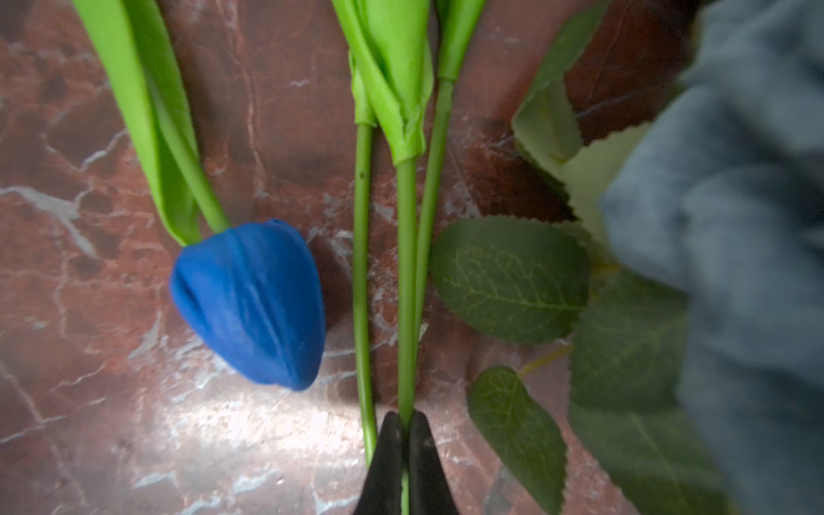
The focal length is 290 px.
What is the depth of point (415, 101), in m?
0.073
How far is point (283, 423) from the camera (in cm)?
10.5
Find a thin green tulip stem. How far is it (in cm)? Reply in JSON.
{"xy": [365, 129], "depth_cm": 8.9}
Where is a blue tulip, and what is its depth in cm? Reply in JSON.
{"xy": [244, 283], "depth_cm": 6.7}
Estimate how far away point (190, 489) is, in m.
0.108
